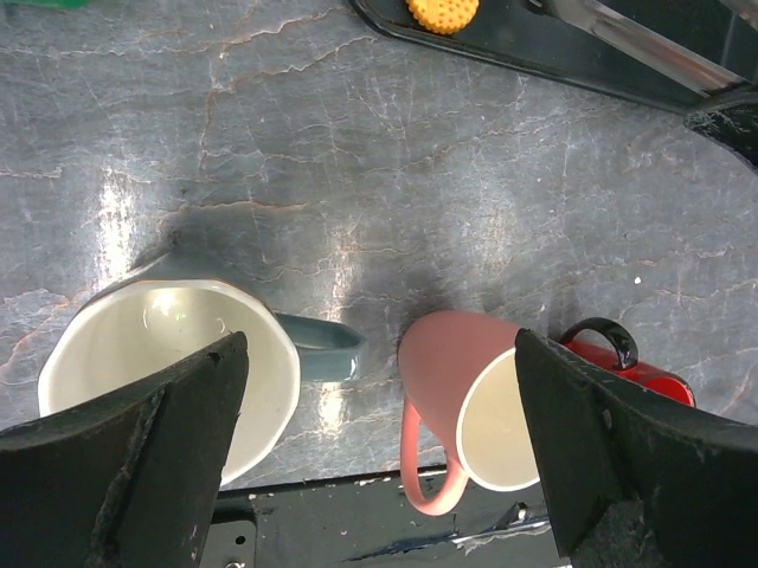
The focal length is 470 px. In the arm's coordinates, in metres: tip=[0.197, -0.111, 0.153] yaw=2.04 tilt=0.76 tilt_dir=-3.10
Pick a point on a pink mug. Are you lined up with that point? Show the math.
Pink mug: at (456, 361)
Going straight down, the gripper lands at: (294, 277)
Error right in the image ≈ 0.067 m
Error up in the image ≈ -0.036 m
Image right, in the arm's axes = (cos(yaw), sin(yaw)) = (cos(2.04), sin(2.04)) = (-0.452, 0.892)
Image up, in the arm's axes = (-sin(yaw), cos(yaw)) = (-0.892, -0.452)
Move = error right * image right + error up * image up = 0.067 * (-0.452, 0.892) + (-0.036) * (-0.892, -0.452) = (0.002, 0.076) m
New position = tip + move = (0.197, -0.111) + (0.002, 0.076) = (0.199, -0.035) m
Length of the move = sqrt(0.002^2 + 0.076^2) = 0.076 m
Lined up (within 0.02 m)? 0.076 >= 0.02, so no
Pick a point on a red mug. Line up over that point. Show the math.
Red mug: at (624, 363)
Going straight down, the gripper lands at: (294, 277)
Error right in the image ≈ 0.190 m
Error up in the image ≈ -0.056 m
Image right, in the arm's axes = (cos(yaw), sin(yaw)) = (cos(2.04), sin(2.04)) = (-0.452, 0.892)
Image up, in the arm's axes = (-sin(yaw), cos(yaw)) = (-0.892, -0.452)
Move = error right * image right + error up * image up = 0.190 * (-0.452, 0.892) + (-0.056) * (-0.892, -0.452) = (-0.036, 0.195) m
New position = tip + move = (0.197, -0.111) + (-0.036, 0.195) = (0.161, 0.084) m
Length of the move = sqrt((-0.036)^2 + 0.195^2) = 0.198 m
Lined up to begin with (within 0.02 m)? 0.198 >= 0.02, so no
